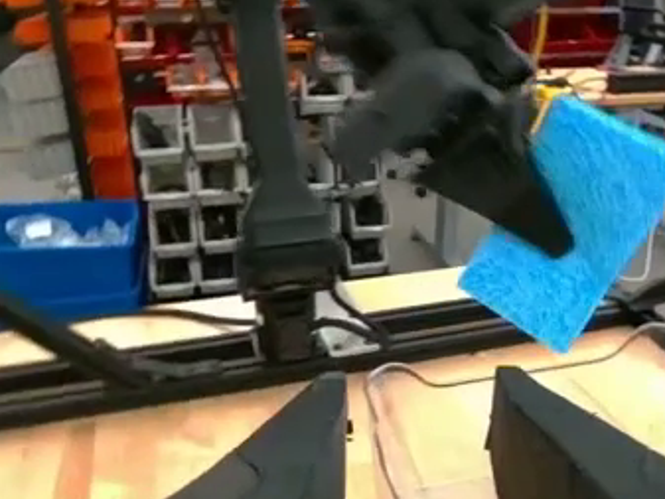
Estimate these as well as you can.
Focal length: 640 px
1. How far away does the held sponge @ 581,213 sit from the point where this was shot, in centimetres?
approximately 28.4 cm
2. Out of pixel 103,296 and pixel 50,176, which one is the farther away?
pixel 50,176
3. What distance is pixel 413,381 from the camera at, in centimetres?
approximately 58.3 cm
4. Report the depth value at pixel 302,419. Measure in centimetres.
approximately 8.3 cm
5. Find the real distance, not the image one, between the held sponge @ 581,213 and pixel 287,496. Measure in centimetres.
approximately 25.4 cm
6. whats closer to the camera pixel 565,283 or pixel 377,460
pixel 565,283
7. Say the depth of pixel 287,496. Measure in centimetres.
approximately 6.2 cm
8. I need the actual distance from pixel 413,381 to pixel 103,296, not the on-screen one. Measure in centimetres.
approximately 166.9 cm
